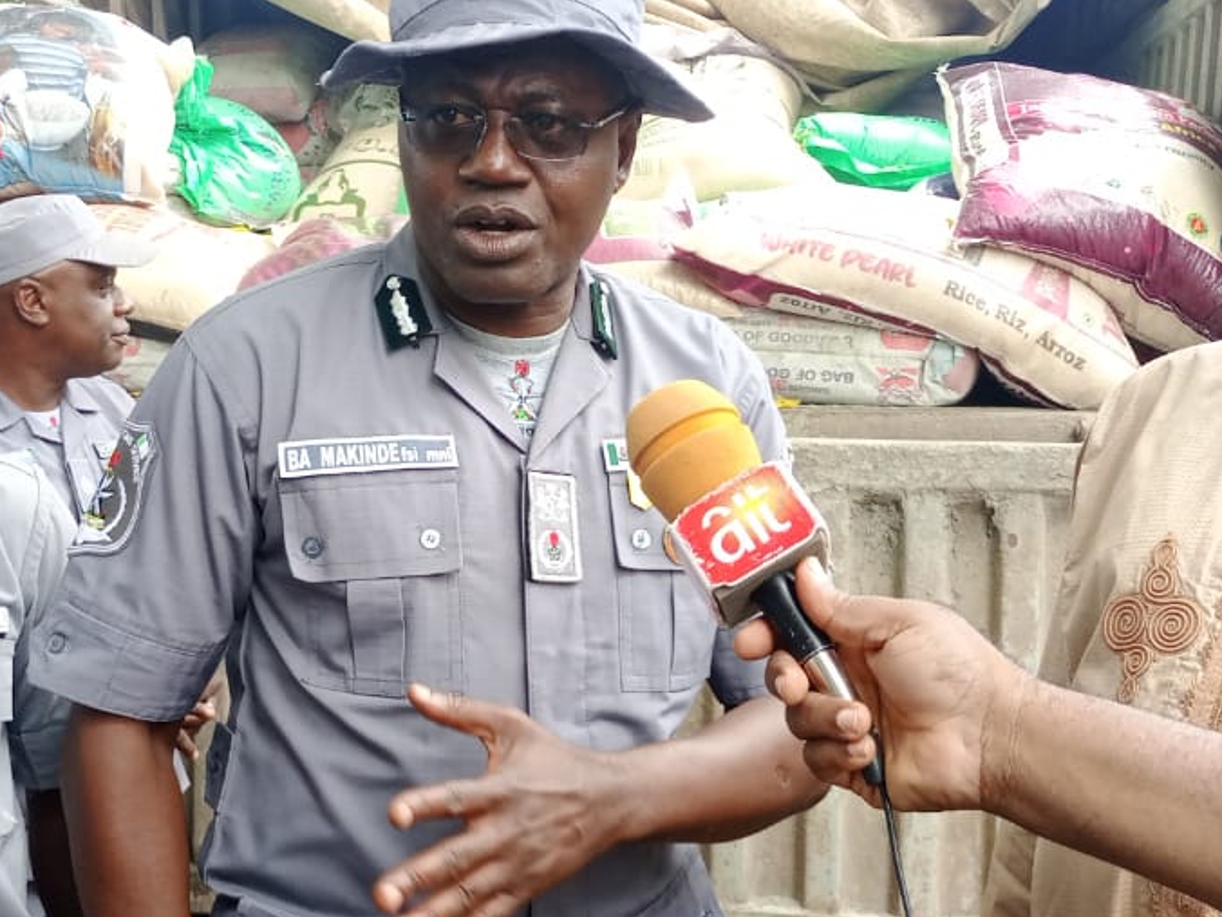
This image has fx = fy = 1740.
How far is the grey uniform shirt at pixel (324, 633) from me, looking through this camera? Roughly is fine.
111 cm
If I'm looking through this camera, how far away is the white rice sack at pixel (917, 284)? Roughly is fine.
188 cm
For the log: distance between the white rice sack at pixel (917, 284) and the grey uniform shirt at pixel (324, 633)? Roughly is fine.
100 cm
